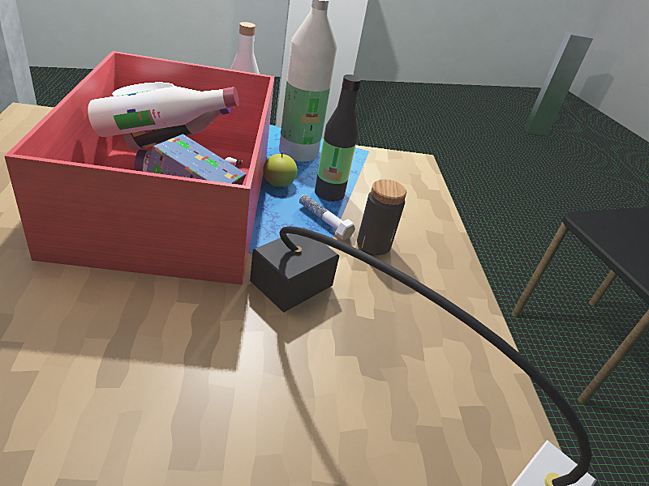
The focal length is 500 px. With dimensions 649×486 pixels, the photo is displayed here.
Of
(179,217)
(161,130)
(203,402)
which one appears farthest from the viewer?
(161,130)

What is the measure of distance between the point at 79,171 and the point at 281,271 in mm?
284

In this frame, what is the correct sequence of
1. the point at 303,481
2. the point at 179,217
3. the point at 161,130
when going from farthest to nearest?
the point at 161,130
the point at 179,217
the point at 303,481

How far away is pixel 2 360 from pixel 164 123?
1.332ft

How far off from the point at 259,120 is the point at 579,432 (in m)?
0.786

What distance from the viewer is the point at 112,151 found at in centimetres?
97.2

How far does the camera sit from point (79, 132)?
0.814 m

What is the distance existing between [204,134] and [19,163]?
44.2cm

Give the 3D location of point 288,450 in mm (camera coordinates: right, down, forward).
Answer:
(-40, 231, 559)

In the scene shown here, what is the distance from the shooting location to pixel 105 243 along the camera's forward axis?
0.700m

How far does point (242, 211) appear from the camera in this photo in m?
0.666

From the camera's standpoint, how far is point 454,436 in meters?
0.606

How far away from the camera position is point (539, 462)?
549 mm

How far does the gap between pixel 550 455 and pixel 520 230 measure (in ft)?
6.408

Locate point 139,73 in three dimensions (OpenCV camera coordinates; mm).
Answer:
(-347, -320, 948)

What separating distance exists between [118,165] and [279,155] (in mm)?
299

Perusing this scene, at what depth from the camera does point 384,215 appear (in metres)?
0.798

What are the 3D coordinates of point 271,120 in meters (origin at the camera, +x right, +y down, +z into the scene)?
(-0.302, -0.697, 2.859)

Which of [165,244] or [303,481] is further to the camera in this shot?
[165,244]

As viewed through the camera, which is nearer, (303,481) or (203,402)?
(303,481)

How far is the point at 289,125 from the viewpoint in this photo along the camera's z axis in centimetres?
102.4

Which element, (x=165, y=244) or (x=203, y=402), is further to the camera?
(x=165, y=244)

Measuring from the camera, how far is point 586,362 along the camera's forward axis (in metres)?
1.763
